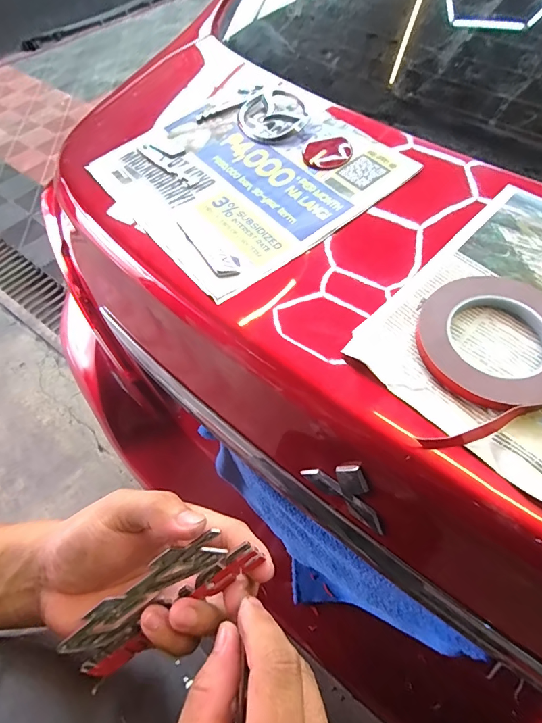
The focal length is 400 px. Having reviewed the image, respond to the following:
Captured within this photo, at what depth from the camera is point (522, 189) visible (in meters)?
0.42

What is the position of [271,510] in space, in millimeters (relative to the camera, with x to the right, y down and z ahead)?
(1, 224, 598)

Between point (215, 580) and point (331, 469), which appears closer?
point (215, 580)

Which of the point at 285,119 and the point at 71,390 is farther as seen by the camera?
the point at 71,390

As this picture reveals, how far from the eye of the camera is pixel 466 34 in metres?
0.49

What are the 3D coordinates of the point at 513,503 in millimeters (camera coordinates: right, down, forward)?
(164, 96, 269)

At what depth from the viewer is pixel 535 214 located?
0.40 metres

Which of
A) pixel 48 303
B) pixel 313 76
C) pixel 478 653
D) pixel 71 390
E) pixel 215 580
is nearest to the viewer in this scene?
pixel 215 580

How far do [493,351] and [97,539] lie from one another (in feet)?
1.06

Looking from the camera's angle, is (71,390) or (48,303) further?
(48,303)

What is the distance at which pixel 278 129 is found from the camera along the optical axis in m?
0.52

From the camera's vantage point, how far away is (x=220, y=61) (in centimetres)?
64.9

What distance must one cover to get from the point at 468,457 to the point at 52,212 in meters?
0.76

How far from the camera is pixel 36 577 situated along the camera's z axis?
0.25 m

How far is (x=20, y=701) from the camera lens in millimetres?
236

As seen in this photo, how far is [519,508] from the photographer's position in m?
0.27

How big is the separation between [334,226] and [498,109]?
250 mm

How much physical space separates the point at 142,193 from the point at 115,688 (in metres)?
0.47

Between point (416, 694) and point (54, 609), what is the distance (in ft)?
1.94

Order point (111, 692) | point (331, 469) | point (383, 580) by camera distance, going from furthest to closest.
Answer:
point (383, 580) > point (331, 469) > point (111, 692)

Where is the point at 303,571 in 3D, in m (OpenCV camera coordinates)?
(0.053, 0.350, 0.661)

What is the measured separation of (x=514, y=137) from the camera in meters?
0.45

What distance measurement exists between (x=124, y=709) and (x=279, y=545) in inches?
17.85
